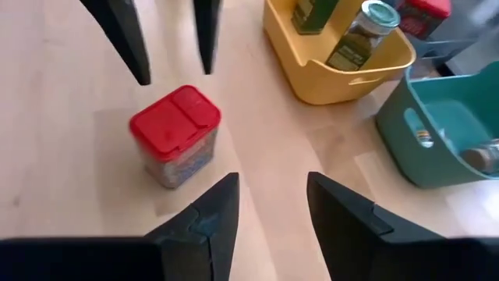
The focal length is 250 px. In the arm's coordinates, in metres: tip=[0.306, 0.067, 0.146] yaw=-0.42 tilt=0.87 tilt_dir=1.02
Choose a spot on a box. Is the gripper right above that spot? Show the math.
Box: at (174, 127)
Where the gripper would land: (233, 237)
Offset right in the picture ≈ -0.057 m
Offset up in the picture ≈ 0.068 m
Picture right, in the arm's axes = (cos(yaw), sin(yaw)) = (cos(-0.42), sin(-0.42)) = (0.913, -0.408)
Picture up, in the arm's axes = (-sin(yaw), cos(yaw)) = (0.408, 0.913)
Move = offset right * picture right + offset up * picture up = -0.057 * (0.913, -0.408) + 0.068 * (0.408, 0.913) = (-0.024, 0.085) m
Target = tip + move = (0.306, 0.067) + (-0.024, 0.085) = (0.282, 0.152) m
Distance to move = sqrt((-0.024)^2 + 0.085^2) = 0.088 m
Lined up (within 0.02 m)? 0.088 >= 0.02, so no
